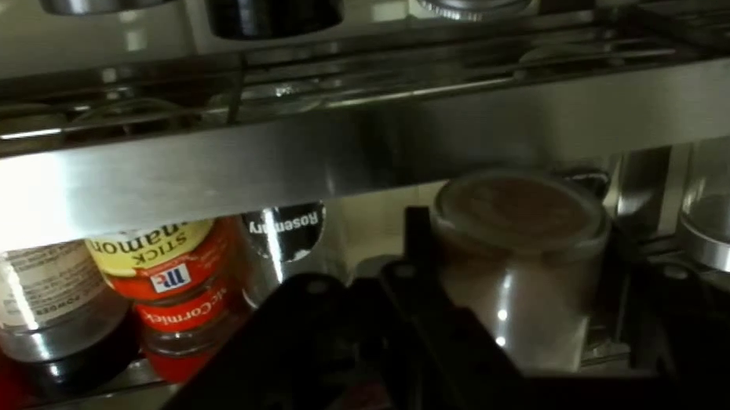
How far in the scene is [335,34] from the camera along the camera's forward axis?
0.222m

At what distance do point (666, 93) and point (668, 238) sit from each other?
16.1cm

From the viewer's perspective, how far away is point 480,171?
0.528 ft

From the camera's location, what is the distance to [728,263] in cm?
22.9

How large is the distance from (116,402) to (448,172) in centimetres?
17.8

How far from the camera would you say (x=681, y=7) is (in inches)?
9.19

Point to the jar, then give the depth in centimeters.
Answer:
[518, 281], 13.6 centimeters

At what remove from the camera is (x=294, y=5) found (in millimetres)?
171

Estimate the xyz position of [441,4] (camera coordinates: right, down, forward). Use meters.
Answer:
(0.026, -0.068, 0.190)

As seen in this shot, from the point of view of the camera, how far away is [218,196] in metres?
0.153

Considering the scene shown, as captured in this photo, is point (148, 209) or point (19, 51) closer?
point (148, 209)

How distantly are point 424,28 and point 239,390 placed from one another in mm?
172

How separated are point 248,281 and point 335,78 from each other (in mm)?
83

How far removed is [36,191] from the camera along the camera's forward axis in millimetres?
145

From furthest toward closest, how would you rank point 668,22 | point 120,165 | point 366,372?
point 668,22 → point 120,165 → point 366,372

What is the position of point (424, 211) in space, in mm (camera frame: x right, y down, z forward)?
(16, 2, 156)

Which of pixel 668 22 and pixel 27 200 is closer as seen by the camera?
pixel 27 200

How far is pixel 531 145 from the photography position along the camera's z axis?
160 mm
